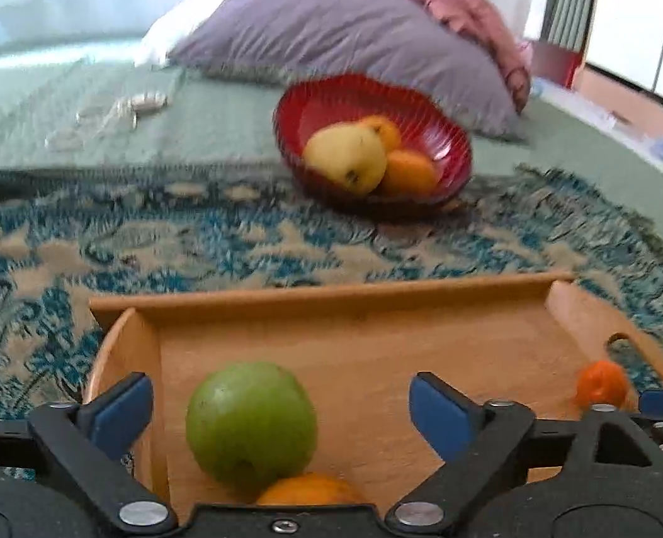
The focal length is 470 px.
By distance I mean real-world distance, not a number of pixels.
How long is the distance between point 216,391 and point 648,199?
81.1 cm

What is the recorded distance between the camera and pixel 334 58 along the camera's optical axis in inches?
30.68

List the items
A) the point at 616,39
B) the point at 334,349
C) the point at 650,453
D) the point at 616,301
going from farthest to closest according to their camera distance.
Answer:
1. the point at 616,39
2. the point at 616,301
3. the point at 334,349
4. the point at 650,453

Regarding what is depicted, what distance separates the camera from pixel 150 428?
20.6 centimetres

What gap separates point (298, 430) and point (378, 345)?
0.120 m

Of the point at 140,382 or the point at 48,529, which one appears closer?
the point at 48,529

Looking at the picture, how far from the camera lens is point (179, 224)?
1.235 ft

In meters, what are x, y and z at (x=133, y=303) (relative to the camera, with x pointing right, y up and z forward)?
(-0.117, -0.021, 0.261)

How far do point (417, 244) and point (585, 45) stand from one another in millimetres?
1570

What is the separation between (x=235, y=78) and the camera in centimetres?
81.8

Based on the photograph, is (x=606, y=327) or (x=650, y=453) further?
(x=606, y=327)

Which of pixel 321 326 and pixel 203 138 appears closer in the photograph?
pixel 321 326

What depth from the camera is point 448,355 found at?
29.7 cm

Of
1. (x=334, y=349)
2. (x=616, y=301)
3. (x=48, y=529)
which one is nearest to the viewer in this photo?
(x=48, y=529)

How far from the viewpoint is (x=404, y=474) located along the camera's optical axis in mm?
221

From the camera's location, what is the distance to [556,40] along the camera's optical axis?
149.0 cm

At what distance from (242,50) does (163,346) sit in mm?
699

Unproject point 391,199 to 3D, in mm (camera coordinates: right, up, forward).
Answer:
(56, 64, 426)

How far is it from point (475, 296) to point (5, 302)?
338mm

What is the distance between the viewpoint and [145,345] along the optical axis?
247 millimetres

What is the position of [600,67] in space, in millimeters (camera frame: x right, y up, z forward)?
(990, 712, 1384)

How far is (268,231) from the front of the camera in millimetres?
389

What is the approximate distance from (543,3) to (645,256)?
4.744ft
